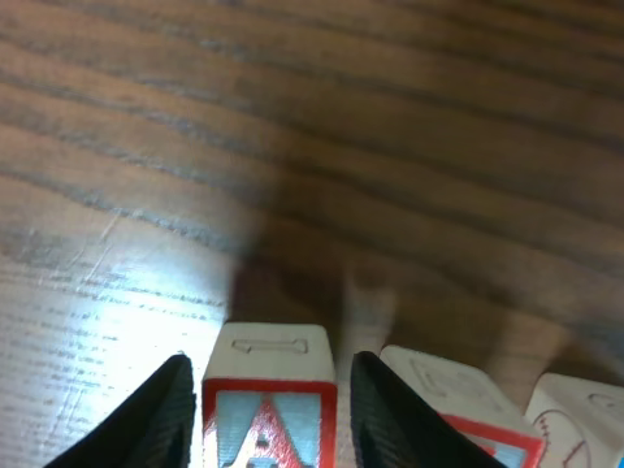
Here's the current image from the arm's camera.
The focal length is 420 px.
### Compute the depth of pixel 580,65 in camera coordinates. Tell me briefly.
Around 0.112 meters.

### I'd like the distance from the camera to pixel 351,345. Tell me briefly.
Approximately 0.121 meters.

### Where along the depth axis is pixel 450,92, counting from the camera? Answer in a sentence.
Its depth is about 0.111 meters.

